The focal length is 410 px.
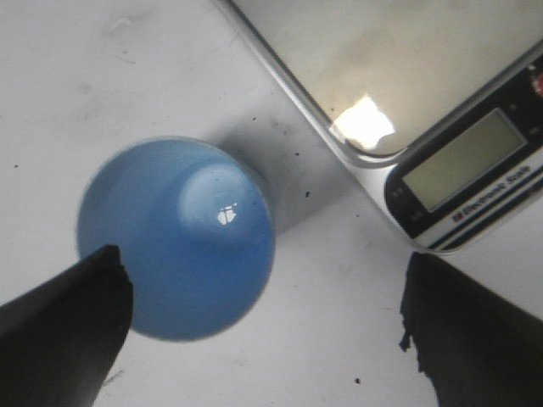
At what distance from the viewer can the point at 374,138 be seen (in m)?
0.187

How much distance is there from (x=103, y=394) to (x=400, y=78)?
9.50 inches

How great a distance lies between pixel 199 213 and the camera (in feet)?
0.774

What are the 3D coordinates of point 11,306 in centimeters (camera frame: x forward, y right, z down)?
(7.2, -4.5, 2.1)

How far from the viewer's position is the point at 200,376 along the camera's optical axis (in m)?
0.241

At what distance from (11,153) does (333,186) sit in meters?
0.192

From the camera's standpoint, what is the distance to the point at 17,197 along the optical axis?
0.826 feet

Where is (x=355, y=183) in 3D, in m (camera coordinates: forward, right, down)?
(0.224, 0.045, -0.001)

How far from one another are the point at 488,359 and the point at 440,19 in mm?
151

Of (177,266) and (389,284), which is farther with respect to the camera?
(389,284)

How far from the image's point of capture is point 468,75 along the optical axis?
0.180 metres

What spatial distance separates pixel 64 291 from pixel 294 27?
15.1 cm

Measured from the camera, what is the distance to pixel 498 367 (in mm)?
70

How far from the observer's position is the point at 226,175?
23.4 centimetres

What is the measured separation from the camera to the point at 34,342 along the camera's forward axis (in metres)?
0.068

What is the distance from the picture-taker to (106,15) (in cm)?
23.9

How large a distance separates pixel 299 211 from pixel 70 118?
0.472 ft

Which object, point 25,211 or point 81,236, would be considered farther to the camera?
point 25,211

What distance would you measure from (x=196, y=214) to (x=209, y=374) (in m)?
0.093

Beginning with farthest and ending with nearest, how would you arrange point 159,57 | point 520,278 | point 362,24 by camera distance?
point 159,57
point 520,278
point 362,24

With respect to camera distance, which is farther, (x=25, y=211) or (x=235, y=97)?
(x=25, y=211)

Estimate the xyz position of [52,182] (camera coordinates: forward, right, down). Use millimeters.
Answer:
(248, -130, -1)

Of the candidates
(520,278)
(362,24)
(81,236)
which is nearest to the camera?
(81,236)
